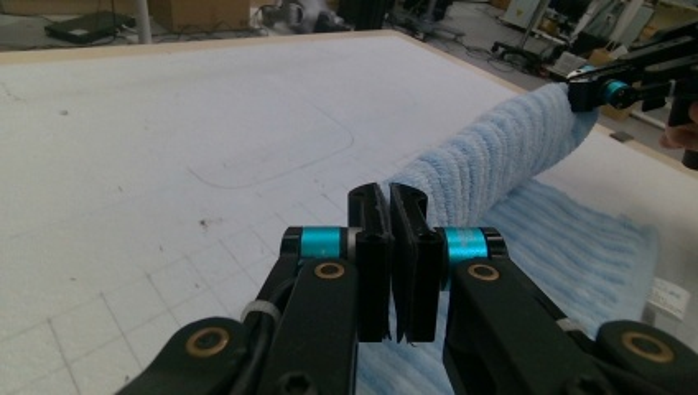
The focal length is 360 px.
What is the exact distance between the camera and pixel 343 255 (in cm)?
8.1

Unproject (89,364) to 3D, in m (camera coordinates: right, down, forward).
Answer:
(-0.102, 0.066, 0.140)

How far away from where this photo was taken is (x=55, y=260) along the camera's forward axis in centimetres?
17.0

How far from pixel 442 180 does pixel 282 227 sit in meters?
0.102

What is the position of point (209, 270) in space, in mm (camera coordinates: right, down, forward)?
(-72, 38, 185)

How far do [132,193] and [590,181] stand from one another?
401 mm

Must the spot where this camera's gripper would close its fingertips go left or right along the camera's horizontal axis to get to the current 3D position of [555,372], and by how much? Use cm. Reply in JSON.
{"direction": "right", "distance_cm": 1.8}

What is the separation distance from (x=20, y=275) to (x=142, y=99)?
7.09 inches

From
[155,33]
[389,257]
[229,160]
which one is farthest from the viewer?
[155,33]

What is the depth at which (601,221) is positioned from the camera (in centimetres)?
30.5

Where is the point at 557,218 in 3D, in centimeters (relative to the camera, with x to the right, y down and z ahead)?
(17.0, 1.7, 29.0)

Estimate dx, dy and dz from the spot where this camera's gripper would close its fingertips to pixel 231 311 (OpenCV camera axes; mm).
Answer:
(-66, 47, 56)

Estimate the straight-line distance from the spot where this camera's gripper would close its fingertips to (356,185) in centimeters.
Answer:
15.5

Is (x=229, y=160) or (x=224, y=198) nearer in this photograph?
(x=224, y=198)

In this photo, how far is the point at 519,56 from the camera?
122.80 inches

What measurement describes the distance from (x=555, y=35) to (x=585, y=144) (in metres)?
3.664

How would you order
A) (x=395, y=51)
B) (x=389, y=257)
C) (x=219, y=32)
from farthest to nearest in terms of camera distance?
(x=219, y=32) → (x=395, y=51) → (x=389, y=257)

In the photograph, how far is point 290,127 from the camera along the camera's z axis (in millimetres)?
312

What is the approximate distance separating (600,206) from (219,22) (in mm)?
2441

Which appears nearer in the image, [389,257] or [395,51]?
[389,257]

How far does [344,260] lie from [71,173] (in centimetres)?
22.2

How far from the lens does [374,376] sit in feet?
0.518

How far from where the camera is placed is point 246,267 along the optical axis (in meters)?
0.191

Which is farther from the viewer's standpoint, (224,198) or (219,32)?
(219,32)

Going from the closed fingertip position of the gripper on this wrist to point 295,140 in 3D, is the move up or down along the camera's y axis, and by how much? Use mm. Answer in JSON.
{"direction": "up", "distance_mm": 55}

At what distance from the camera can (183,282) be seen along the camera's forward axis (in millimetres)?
176

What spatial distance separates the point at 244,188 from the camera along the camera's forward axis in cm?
23.9
